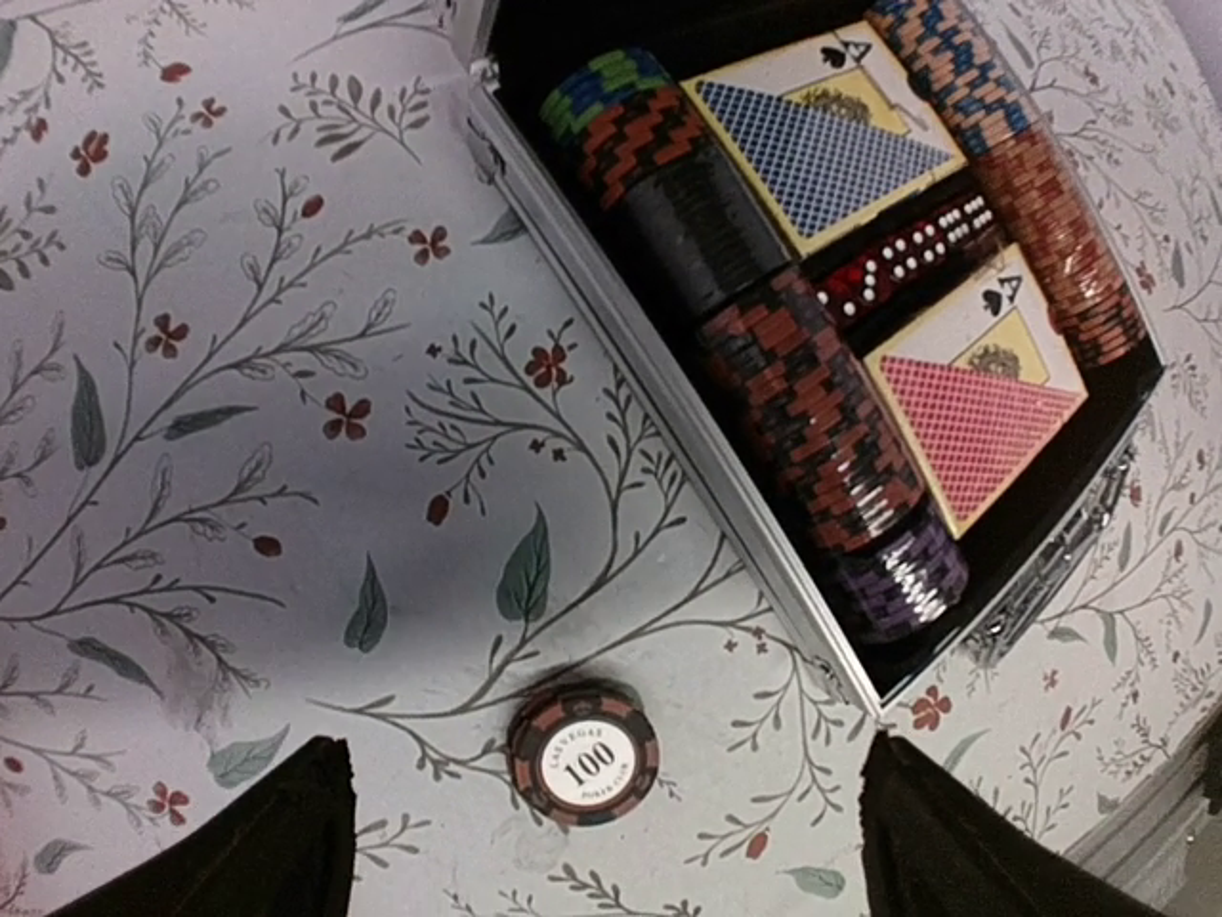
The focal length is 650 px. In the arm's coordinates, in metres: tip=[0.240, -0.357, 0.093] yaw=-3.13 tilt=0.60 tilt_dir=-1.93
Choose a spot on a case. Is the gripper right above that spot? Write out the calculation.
Case: pixel (516, 46)
Spot straight below the gripper: (535, 668)
Offset right in the picture ≈ -0.014 m
Offset up in the picture ≈ 0.158 m
Picture right, in the arm's axes = (cos(yaw), sin(yaw)) = (cos(-3.13), sin(-3.13)) = (-1.000, -0.012)
Picture up, in the arm's axes = (-sin(yaw), cos(yaw)) = (0.012, -1.000)
Move = offset right × picture right + offset up × picture up = -0.014 × (-1.000, -0.012) + 0.158 × (0.012, -1.000) = (0.016, -0.158) m
Target = tip + move = (0.240, -0.357) + (0.016, -0.158) = (0.256, -0.515) m
Length of the move = √(0.016² + (-0.158)²) = 0.159 m
Lined up (within 0.02 m)? 0.159 ≥ 0.02, so no
